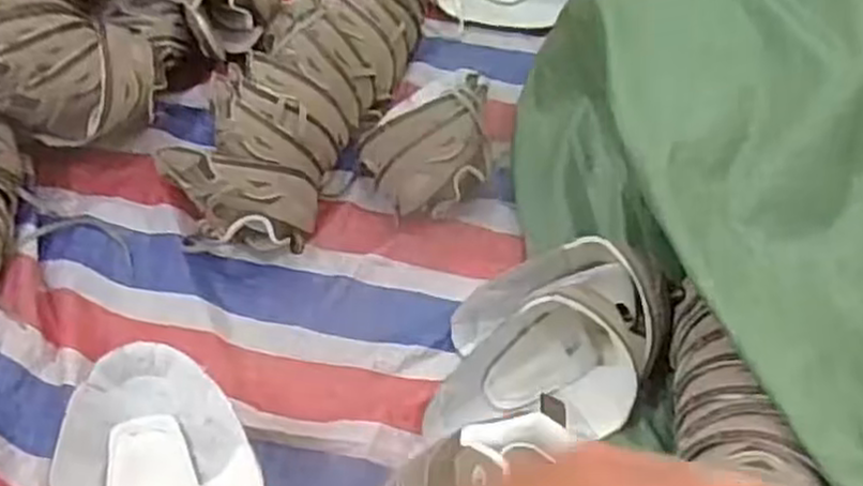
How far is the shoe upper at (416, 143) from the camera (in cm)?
100.4
